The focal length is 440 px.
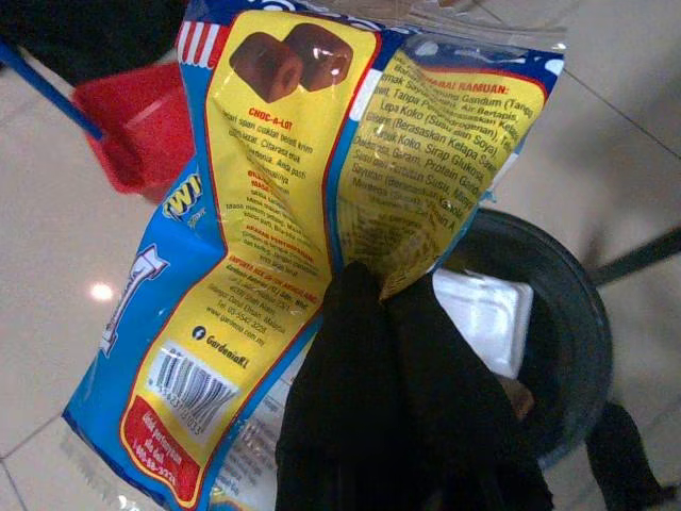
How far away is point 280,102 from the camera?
8.6 centimetres

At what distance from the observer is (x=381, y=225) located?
0.088 metres

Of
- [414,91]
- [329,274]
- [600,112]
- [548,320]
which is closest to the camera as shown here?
[414,91]

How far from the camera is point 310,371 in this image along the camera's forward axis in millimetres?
67

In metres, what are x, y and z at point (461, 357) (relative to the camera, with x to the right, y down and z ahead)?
(0.018, 0.015, 0.065)

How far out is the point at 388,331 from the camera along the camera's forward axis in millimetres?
75

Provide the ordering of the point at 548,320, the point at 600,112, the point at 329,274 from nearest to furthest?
the point at 329,274 → the point at 548,320 → the point at 600,112

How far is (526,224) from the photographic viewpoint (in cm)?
45.2

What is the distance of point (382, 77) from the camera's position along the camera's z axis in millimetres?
77

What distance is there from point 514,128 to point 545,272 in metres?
0.428

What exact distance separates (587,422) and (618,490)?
0.265 meters

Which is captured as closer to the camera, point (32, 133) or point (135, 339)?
point (135, 339)

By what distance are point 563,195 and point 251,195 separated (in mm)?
705

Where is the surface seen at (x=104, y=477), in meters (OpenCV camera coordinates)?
(-0.071, 0.064, 0.126)

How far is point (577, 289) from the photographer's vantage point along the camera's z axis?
42.3 cm

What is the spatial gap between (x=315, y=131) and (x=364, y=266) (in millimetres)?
30

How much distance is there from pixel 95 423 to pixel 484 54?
0.447 ft

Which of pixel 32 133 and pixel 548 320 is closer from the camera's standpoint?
pixel 548 320

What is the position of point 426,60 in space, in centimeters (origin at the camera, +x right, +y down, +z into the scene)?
(1.4, -3.5, 7.6)

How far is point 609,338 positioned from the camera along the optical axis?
1.289 feet

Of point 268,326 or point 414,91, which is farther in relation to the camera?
point 268,326

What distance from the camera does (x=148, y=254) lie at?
0.127m

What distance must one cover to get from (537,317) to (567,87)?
0.473 meters
